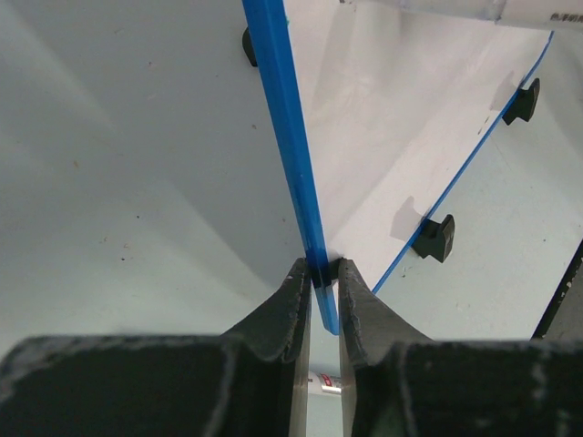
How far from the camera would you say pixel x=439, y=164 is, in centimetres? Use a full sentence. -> The range from the camera to pixel x=439, y=164 is 21.2 cm.
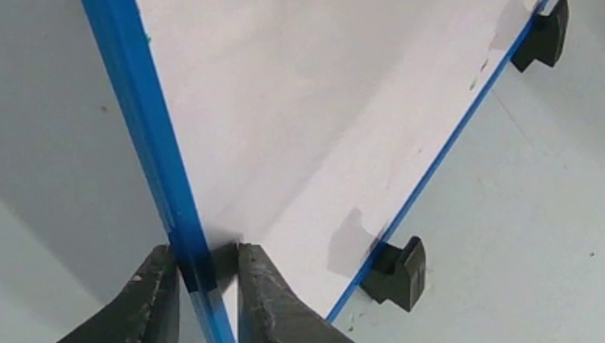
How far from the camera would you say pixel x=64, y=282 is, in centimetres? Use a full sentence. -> The range from the camera to pixel x=64, y=282 is 21.0 cm.
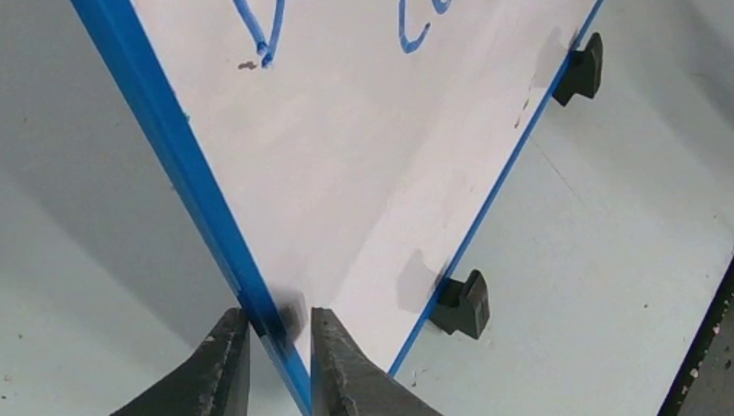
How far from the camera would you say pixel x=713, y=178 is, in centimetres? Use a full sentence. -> The range from the camera to pixel x=713, y=178 is 39.6 cm.
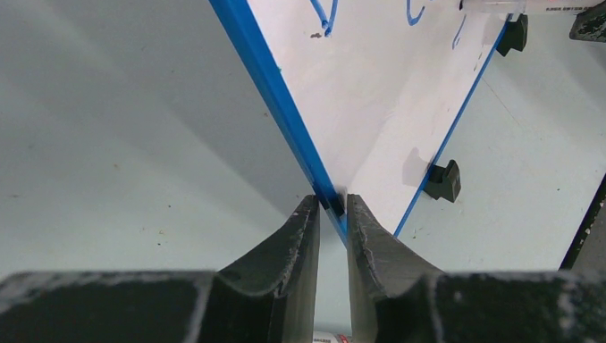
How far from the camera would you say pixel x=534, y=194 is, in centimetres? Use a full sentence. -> The range from the camera to pixel x=534, y=194 is 29.4 cm.
